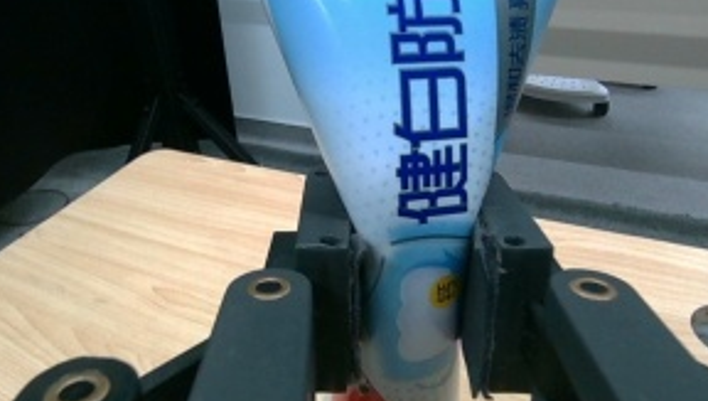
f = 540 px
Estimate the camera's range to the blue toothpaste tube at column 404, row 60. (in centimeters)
7.2 cm

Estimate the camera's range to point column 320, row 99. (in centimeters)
7.6 cm

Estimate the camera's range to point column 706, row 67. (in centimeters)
127.9 cm

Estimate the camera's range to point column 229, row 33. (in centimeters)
163.0 cm

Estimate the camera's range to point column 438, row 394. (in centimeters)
9.5 cm

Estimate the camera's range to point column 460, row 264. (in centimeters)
8.5 cm

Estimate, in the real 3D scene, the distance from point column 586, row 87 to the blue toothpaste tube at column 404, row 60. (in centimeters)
201.1 cm

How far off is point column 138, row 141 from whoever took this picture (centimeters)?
155.2 cm

